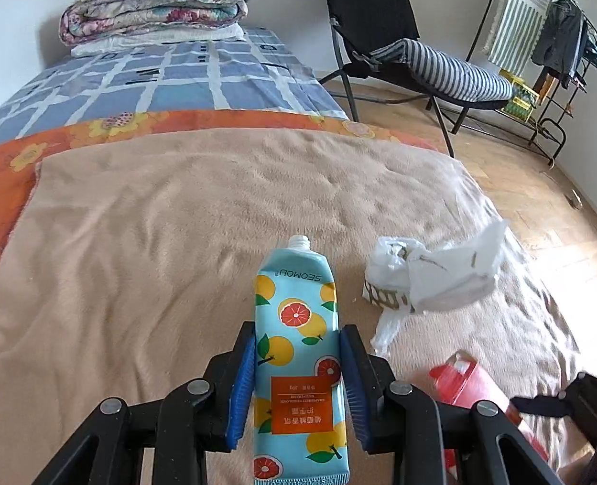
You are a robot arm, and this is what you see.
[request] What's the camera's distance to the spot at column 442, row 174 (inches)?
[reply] Approx. 16.2 in
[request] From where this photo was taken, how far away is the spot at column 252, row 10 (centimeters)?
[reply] Approx. 114.7 cm
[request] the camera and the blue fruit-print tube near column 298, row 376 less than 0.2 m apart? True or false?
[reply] True
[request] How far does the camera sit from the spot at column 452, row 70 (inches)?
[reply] Approx. 28.2 in
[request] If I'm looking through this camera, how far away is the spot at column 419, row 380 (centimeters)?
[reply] Approx. 19.5 cm
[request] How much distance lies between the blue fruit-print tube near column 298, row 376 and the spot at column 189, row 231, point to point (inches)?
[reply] Approx. 6.9 in
